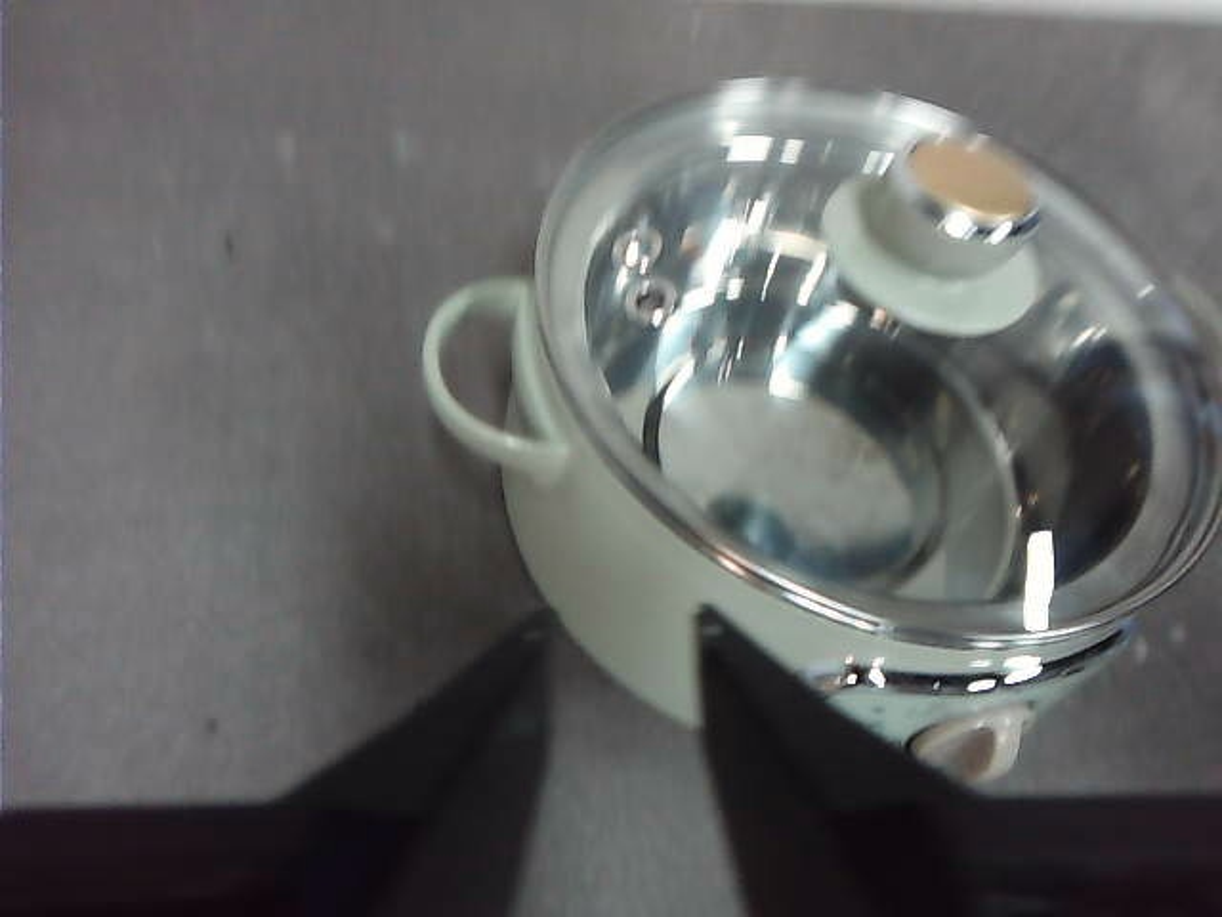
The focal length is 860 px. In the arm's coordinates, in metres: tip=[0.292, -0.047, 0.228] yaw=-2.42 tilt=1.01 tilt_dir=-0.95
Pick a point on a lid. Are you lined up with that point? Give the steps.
Lid: at (871, 362)
Spot straight below the gripper: (527, 904)
Gap right in the picture ~ 0.139 m
Gap up in the picture ~ 0.214 m
Picture right, in the arm's axes = (cos(yaw), sin(yaw)) = (cos(-2.42), sin(-2.42)) = (-0.751, -0.661)
Picture up, in the arm's axes = (-sin(yaw), cos(yaw)) = (0.661, -0.751)
Move = gap right * picture right + gap up * picture up = 0.139 * (-0.751, -0.661) + 0.214 * (0.661, -0.751) = (0.037, -0.253) m
Target = tip + move = (0.292, -0.047) + (0.037, -0.253) = (0.329, -0.300) m
Length of the move = sqrt(0.037**2 + (-0.253)**2) = 0.256 m
Lined up (within 0.02 m)? 0.256 >= 0.02, so no
